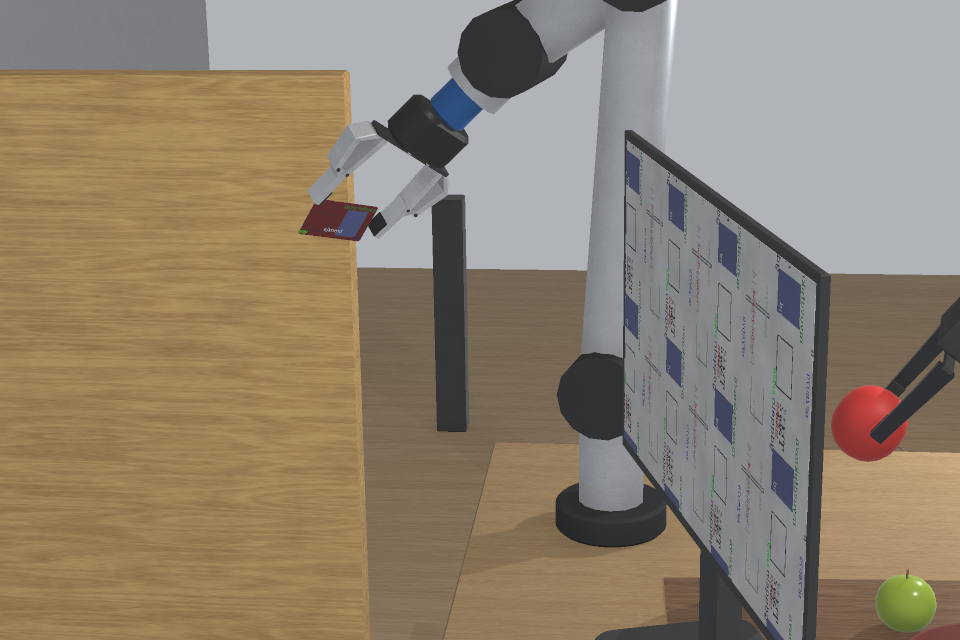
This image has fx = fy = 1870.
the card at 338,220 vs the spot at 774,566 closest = spot at 774,566
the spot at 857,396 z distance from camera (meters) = 2.0
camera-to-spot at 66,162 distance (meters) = 2.6
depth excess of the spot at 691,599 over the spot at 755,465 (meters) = 0.4
